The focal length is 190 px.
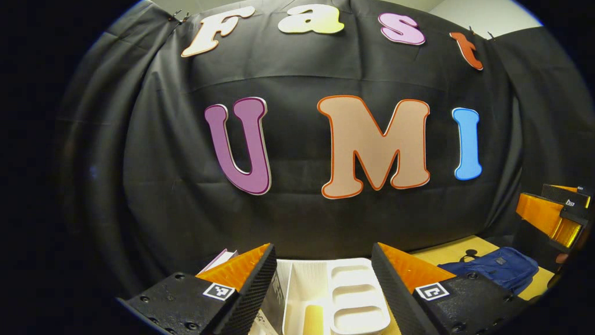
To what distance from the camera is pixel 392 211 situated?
51.9 cm

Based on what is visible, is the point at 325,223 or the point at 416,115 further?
the point at 325,223

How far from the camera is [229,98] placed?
1.817ft

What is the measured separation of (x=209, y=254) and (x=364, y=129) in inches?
30.65

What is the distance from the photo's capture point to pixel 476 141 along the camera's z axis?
17.10 inches

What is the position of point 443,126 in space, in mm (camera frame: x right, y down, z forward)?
(461, -153, 453)

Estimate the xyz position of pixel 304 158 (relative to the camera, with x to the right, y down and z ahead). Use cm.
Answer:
(1.8, -2.9, 52.0)

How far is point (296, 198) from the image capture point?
1.821 ft

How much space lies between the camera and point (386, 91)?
46.5 cm

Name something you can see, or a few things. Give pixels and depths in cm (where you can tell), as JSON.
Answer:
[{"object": "navy schoolbag", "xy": [495, 271]}, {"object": "white plastic bookshelf", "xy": [354, 302], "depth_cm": 25.2}]

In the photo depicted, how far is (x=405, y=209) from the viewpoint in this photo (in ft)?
1.683

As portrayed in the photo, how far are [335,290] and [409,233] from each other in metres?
0.408

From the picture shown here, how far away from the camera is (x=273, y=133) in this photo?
0.529 m

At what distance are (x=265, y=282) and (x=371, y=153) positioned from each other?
1.487 ft

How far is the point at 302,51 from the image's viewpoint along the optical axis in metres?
0.501

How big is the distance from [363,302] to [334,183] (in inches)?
13.57

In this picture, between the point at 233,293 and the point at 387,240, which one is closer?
the point at 233,293
